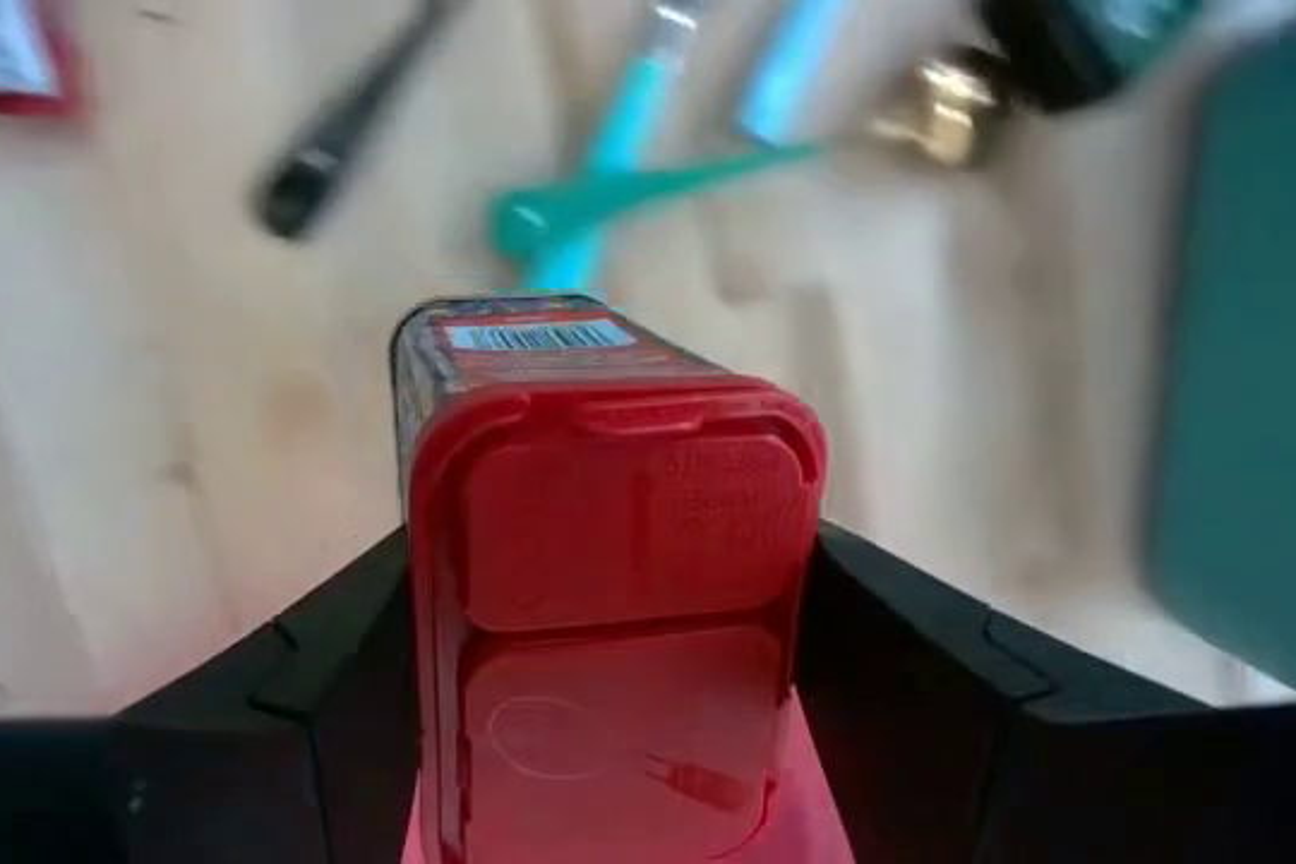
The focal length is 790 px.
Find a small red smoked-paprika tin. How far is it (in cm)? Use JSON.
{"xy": [610, 466], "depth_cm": 7.6}
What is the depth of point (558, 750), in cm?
8.4
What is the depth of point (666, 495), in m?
0.079
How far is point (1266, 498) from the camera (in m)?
0.263
